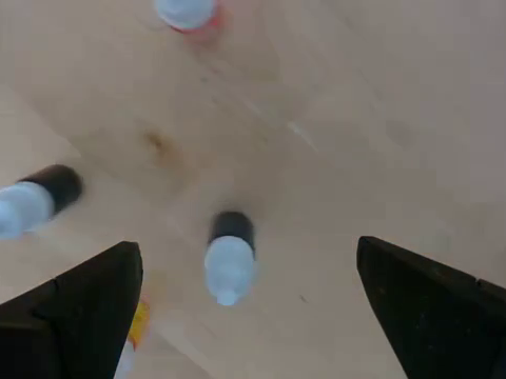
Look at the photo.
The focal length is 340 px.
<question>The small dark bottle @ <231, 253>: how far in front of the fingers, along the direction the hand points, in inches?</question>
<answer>Estimated 0.5 inches.</answer>
